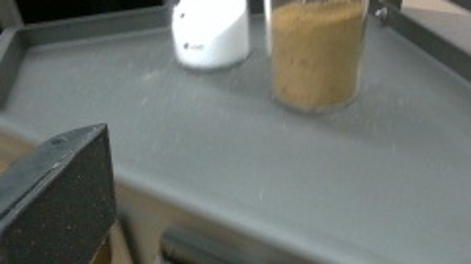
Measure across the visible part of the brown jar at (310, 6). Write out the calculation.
True size ≈ 5.9 cm
Opposite edges: (264, 6), (368, 6)
Size in pixels = 368 - 264 = 104 px
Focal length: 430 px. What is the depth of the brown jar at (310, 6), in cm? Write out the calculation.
Depth = focal length * true size / size in pixels = 430 * 5.9 / 104 = 24.4 cm
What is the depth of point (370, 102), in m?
0.261
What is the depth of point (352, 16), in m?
0.234
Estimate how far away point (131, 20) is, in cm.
35.3
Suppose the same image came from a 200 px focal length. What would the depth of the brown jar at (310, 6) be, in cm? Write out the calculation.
Depth = focal length * true size / size in pixels = 200 * 5.9 / 104 = 11.3 cm
